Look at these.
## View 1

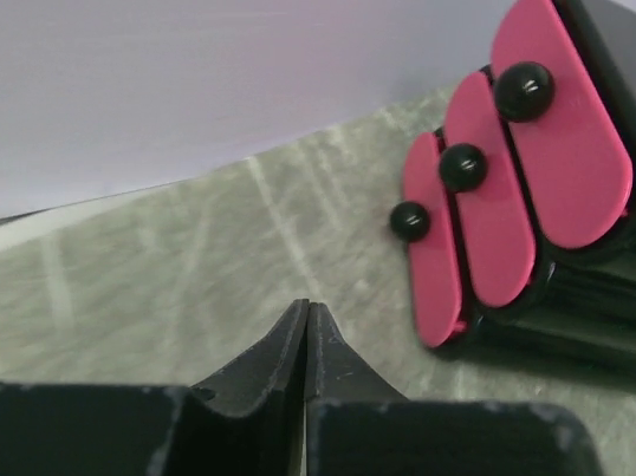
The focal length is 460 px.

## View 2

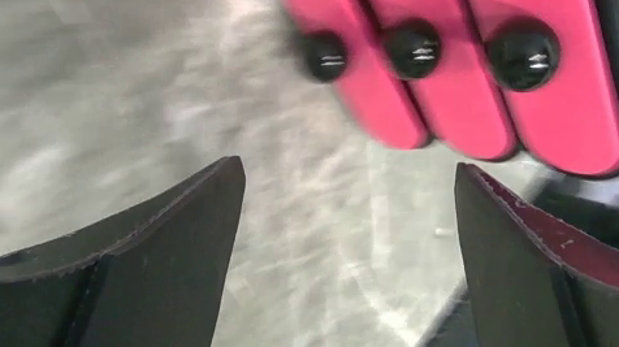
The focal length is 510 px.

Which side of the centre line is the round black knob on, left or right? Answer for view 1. Right.
